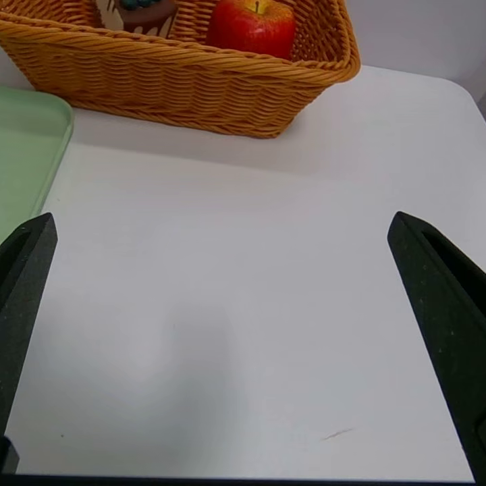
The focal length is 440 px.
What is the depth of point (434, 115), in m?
0.460
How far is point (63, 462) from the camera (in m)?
0.211
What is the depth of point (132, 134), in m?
0.377
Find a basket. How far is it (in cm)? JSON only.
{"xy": [175, 82], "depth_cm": 33.6}
